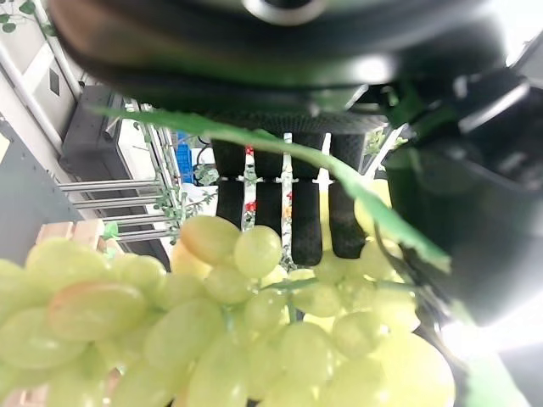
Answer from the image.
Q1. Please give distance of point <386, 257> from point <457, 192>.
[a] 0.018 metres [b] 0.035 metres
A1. b

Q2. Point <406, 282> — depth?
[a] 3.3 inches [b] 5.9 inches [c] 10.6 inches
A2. a

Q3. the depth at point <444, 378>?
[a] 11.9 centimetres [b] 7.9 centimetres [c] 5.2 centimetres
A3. b

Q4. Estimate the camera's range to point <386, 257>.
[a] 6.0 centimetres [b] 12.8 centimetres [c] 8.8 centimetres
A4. c

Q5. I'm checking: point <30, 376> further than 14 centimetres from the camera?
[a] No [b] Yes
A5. a

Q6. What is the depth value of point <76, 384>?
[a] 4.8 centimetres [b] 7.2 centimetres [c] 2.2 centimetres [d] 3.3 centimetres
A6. b

